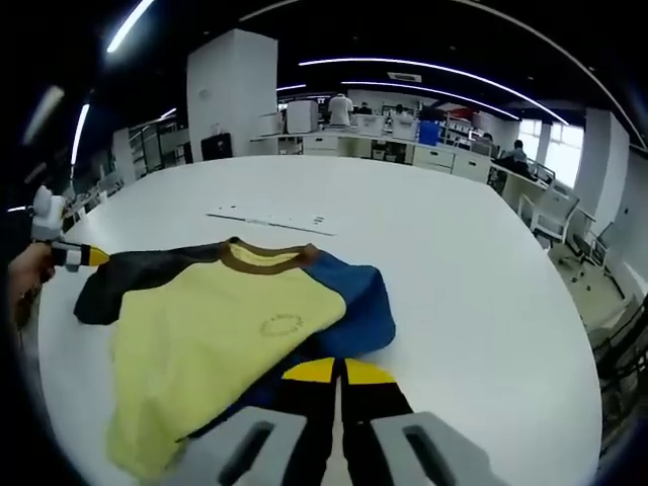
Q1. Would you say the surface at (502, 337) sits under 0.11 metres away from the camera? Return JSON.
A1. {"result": false}

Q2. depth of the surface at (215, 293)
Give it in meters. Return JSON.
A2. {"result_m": 0.185}

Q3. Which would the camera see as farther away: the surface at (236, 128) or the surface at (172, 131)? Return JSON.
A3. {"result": "surface at (172, 131)"}

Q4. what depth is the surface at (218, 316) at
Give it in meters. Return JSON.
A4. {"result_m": 0.159}

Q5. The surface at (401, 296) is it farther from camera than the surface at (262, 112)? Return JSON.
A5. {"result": false}

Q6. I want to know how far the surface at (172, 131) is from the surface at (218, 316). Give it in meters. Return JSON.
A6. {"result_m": 5.783}

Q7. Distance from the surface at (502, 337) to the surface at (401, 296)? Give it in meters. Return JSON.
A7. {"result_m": 0.127}

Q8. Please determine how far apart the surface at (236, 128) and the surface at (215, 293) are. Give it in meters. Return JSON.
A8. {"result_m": 2.891}

